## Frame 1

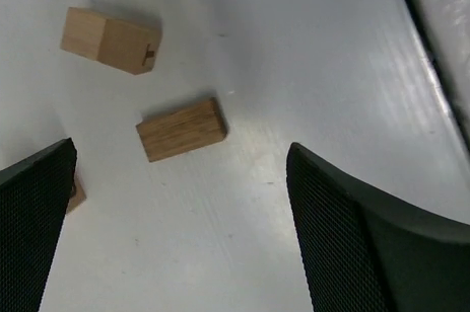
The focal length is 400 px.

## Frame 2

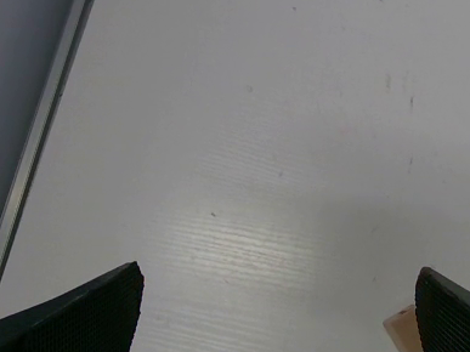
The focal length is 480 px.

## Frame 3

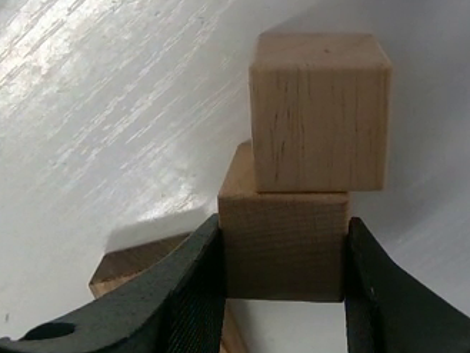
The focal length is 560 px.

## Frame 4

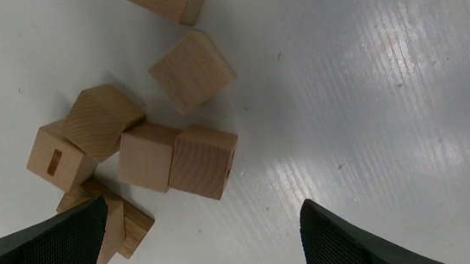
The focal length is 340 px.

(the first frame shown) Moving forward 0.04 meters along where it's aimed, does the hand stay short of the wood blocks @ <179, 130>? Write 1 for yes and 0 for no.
1
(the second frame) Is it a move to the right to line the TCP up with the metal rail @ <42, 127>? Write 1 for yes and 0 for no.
0
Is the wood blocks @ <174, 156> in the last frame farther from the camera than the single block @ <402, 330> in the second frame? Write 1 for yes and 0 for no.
0
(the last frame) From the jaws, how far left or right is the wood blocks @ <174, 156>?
left by 0.016 meters
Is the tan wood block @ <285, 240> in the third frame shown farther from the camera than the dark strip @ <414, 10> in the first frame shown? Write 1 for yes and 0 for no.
0
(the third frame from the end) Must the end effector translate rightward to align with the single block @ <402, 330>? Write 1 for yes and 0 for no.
1
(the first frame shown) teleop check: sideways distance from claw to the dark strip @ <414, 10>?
right by 0.139 meters
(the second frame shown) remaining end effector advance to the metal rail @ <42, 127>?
roughly 0.237 meters
